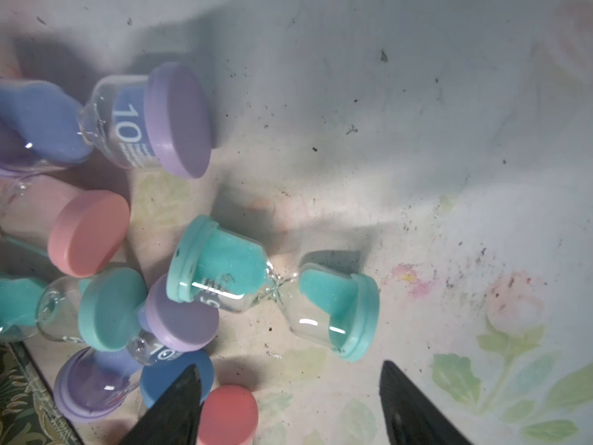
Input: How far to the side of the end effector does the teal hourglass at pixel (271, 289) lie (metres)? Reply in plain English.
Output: It's 0.008 meters to the left.
